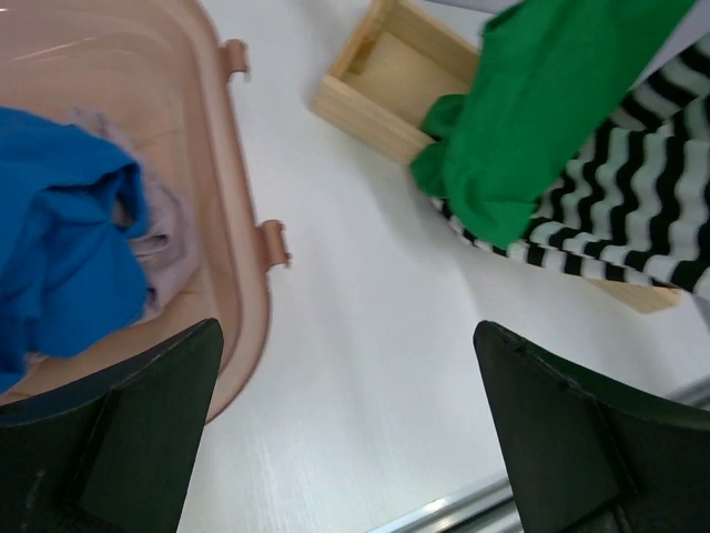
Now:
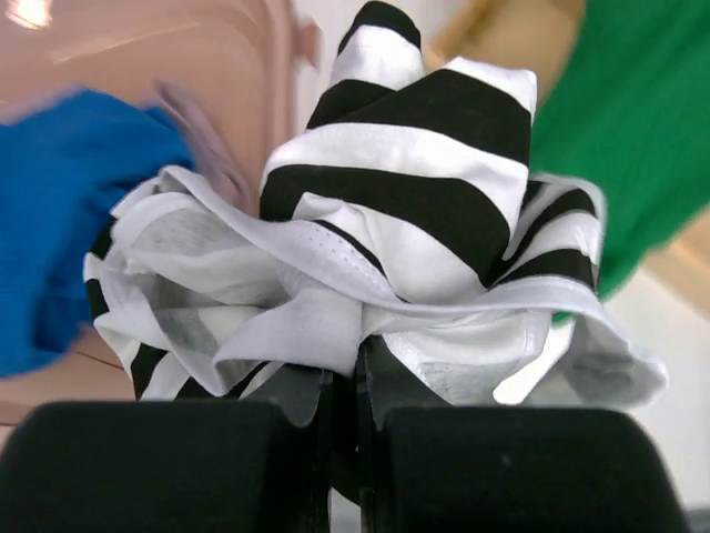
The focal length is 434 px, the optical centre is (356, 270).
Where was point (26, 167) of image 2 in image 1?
out of view
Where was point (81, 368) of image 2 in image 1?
hidden
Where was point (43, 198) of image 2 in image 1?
out of view
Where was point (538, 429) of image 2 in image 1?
on the gripper
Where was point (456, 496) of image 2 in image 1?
on the gripper
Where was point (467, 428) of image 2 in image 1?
on the gripper
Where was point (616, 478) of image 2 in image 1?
on the gripper
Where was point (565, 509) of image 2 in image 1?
on the gripper
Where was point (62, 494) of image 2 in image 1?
on the gripper
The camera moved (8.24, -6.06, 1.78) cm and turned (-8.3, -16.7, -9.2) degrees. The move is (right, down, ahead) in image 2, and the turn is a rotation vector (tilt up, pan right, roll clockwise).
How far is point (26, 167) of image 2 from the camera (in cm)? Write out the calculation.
Match in image 1: out of view, so can't triangulate
Depth: about 28.5 cm
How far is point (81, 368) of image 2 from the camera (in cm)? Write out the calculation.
Match in image 1: hidden, so can't triangulate
Depth: about 34.4 cm
